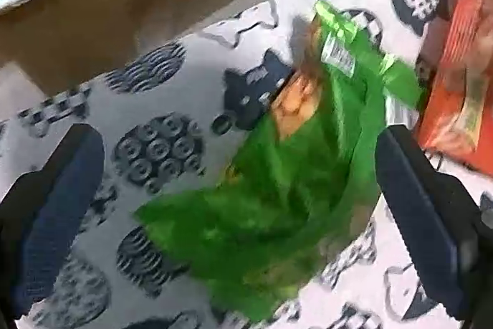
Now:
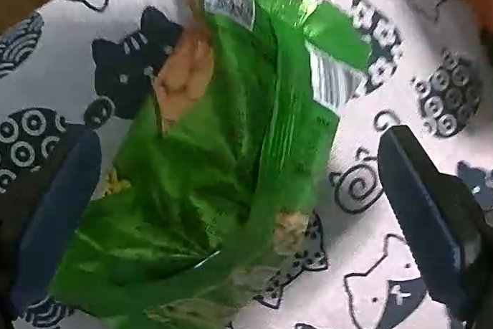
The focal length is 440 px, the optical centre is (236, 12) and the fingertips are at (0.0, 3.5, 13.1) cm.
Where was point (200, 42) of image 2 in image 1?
[310, 80]
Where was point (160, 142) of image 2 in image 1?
[277, 147]
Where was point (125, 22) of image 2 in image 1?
[250, 58]
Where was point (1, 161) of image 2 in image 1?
[139, 153]
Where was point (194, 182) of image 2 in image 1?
[301, 176]
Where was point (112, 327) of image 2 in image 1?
[209, 288]
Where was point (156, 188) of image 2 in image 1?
[271, 179]
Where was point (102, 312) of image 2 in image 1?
[207, 274]
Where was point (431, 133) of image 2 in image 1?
[464, 167]
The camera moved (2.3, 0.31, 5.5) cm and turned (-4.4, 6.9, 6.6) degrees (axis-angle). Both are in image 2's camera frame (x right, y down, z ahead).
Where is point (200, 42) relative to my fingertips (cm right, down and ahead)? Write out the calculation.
Match in image 1: (310, 80)
Lens distortion: small
Without the rotation = (310, 80) rotated by (4.4, -6.9, -6.6) degrees = (261, 39)
Parallax in x = 261 − 200 = 61 px
Pixels from centre = 261 − 236 = 25 px
Depth = (focal length × move right − pixels from centre × move ahead) / parallax = (440 × 2.3 − 25 × 5.5) / 61 = (1012 − 137.5) / 61 = 874.5 / 61 = 14.3 cm
Right of the camera = (x − centre x) × depth / focal length = (200 − 236) × 14.3 / 440 = -1.2 cm
Down from the camera = (y − centre y) × depth / focal length = (42 − 12) × 14.3 / 440 = 1.0 cm
Offset = (right, down, depth) − fingertips = (-1.2, 1.0, 14.3) − (0.0, 3.5, 13.1) = (-1.2, -2.5, 1.2) cm
Would closing now pinch that exact spot? no
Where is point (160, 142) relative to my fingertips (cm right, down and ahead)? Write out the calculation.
Match in image 1: (277, 147)
Lens distortion: too large to triangulate
Depth by eye ≈ 12.0 cm
Right of the camera ≈ -2.2 cm
Down from the camera ≈ 3.7 cm
Offset = (right, down, depth) − fingertips = (-2.2, 3.7, 12.0) − (0.0, 3.5, 13.1) = (-2.2, 0.2, -1.1) cm
Would closing now pinch that exact spot? maybe
